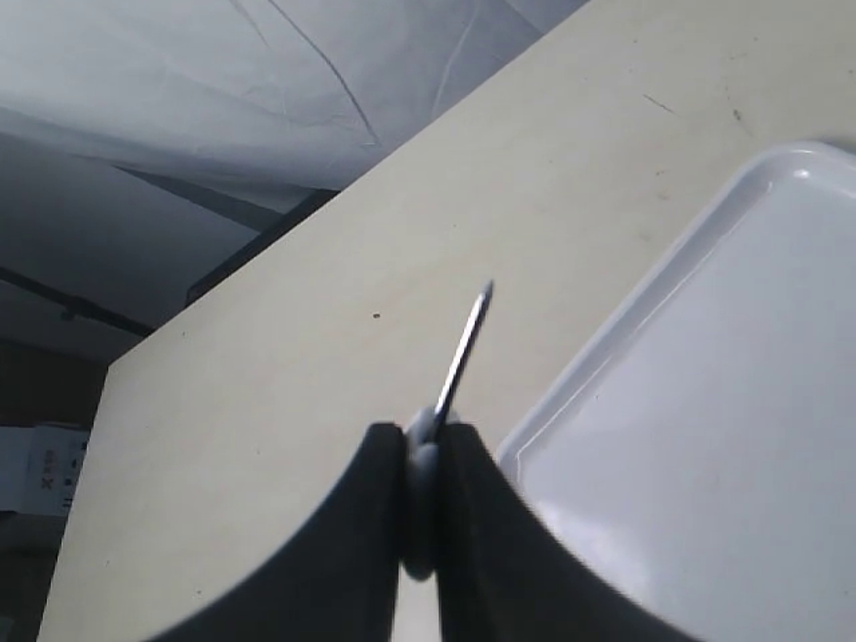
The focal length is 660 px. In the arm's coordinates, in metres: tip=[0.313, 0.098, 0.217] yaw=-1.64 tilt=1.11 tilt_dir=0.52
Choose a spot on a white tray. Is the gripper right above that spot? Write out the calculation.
White tray: pixel (685, 458)
Where the gripper would land: (855, 564)
Offset right in the image: about -0.063 m
Offset up in the image: about 0.053 m
Image right, in the arm's axes = (cos(yaw), sin(yaw)) = (cos(-1.64), sin(-1.64)) = (-0.069, -0.998)
Image up, in the arm's axes = (-sin(yaw), cos(yaw)) = (0.998, -0.069)
Move = offset right * image right + offset up * image up = -0.063 * (-0.069, -0.998) + 0.053 * (0.998, -0.069) = (0.057, 0.059) m
New position = tip + move = (0.313, 0.098) + (0.057, 0.059) = (0.370, 0.157) m
Length of the move = sqrt(0.057^2 + 0.059^2) = 0.082 m
Lined up (within 0.02 m)? 0.082 >= 0.02, so no
